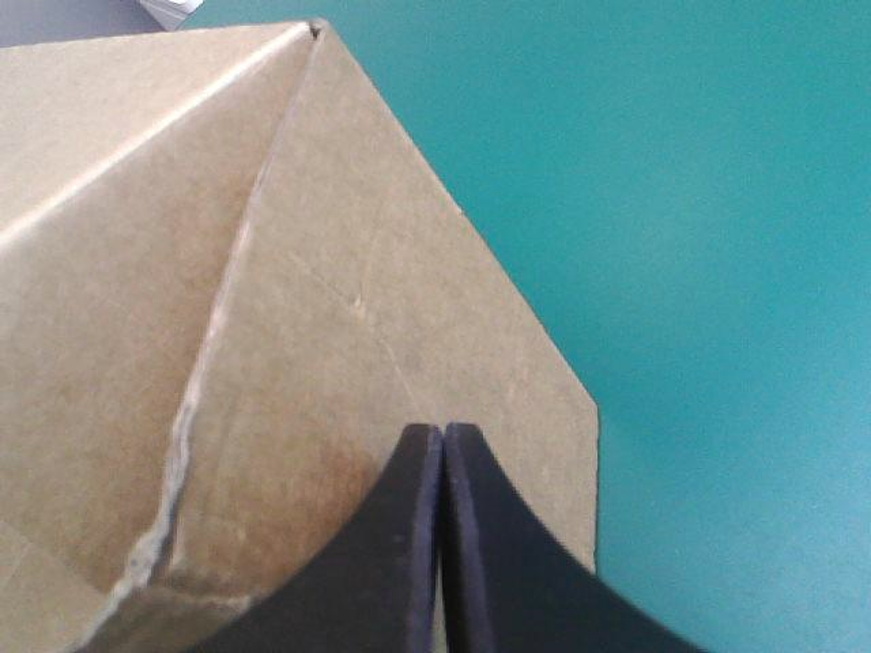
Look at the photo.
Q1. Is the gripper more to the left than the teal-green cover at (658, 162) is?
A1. yes

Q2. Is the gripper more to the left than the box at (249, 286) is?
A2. no

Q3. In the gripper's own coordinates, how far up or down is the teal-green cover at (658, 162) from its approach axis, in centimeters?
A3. It's 2.3 centimeters up in the gripper's frame.

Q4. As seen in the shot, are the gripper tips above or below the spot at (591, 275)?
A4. In the shot, the gripper tips are below the spot at (591, 275).

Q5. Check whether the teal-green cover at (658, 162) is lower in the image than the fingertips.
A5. No.

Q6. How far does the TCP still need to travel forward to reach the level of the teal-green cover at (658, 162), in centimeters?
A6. About 19.2 centimeters along the axis.

